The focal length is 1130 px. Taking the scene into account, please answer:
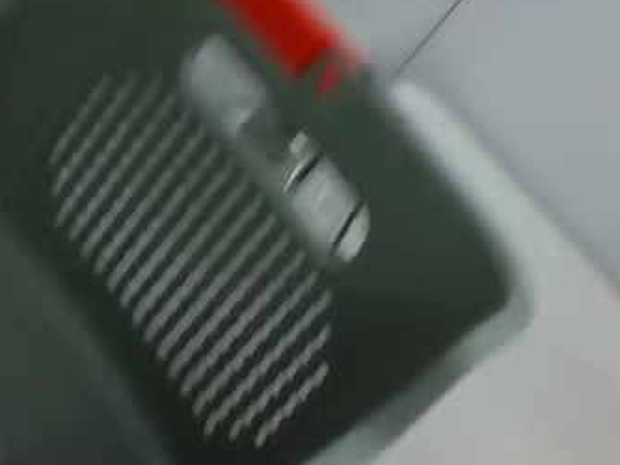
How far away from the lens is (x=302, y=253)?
0.463m

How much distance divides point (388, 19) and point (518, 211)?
185mm

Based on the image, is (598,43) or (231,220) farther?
(598,43)

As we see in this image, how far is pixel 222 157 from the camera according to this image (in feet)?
1.558

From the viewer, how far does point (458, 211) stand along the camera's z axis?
42.0 cm

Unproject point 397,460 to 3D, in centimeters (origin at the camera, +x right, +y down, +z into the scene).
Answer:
(4.6, 11.9, 61.0)

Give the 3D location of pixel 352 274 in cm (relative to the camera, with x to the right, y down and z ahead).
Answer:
(1.7, 1.6, 45.0)

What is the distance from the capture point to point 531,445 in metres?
0.693

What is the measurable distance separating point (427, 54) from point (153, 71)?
508 millimetres

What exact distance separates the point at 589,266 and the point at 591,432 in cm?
20.3

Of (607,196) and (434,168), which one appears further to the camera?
(607,196)

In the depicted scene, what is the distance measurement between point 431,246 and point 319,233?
0.060 m

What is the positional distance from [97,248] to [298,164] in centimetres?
10.6

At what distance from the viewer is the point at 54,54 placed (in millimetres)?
490

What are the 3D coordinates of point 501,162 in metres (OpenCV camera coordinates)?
(0.157, -0.058, 0.938)

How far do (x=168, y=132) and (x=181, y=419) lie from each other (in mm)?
128

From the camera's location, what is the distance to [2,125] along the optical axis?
0.510m

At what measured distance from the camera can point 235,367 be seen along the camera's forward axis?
0.488 meters

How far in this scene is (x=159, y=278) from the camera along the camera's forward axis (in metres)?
0.502

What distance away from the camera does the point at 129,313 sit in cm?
51.4

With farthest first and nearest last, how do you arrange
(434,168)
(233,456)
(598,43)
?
(598,43) → (233,456) → (434,168)

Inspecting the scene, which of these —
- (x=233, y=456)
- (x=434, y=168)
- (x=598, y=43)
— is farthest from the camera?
(x=598, y=43)
